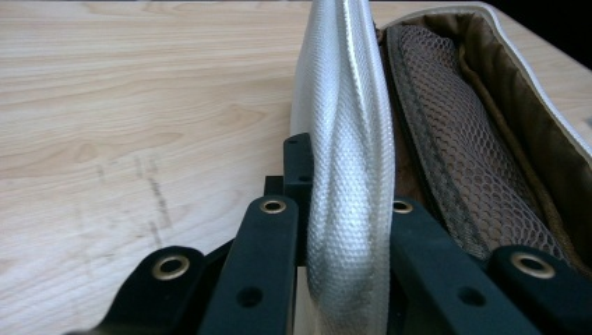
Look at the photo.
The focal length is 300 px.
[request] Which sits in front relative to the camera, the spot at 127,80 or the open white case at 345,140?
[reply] The open white case at 345,140
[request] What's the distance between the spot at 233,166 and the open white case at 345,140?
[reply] 130mm
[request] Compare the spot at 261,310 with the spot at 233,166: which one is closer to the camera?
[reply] The spot at 261,310
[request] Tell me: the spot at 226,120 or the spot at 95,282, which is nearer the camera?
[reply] The spot at 95,282
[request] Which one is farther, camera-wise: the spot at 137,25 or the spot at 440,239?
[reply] The spot at 137,25
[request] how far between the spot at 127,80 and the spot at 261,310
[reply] 240mm
